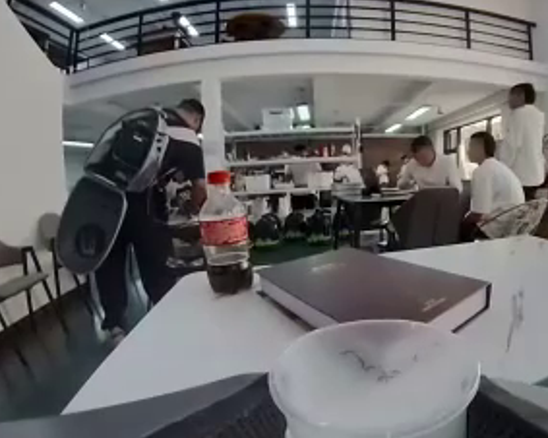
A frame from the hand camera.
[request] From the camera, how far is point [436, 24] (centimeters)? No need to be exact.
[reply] 341 cm
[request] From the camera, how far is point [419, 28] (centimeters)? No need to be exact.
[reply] 348 cm
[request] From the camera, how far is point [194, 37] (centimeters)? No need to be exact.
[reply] 404 cm
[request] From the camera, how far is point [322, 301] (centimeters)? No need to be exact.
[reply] 27 cm
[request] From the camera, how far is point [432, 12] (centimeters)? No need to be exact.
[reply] 338 cm
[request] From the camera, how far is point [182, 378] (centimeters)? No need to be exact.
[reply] 23 cm
